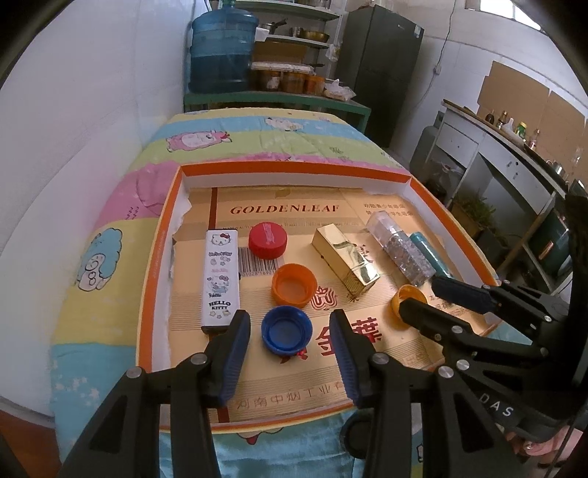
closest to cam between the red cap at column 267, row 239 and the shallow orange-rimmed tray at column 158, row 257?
The shallow orange-rimmed tray
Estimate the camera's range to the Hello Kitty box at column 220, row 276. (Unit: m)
0.143 m
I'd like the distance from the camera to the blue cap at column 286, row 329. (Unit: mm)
134 mm
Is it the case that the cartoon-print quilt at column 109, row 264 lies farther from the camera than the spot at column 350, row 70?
Nope
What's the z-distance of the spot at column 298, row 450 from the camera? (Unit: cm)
9.1 cm
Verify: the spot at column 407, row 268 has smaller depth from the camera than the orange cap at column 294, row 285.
Nope
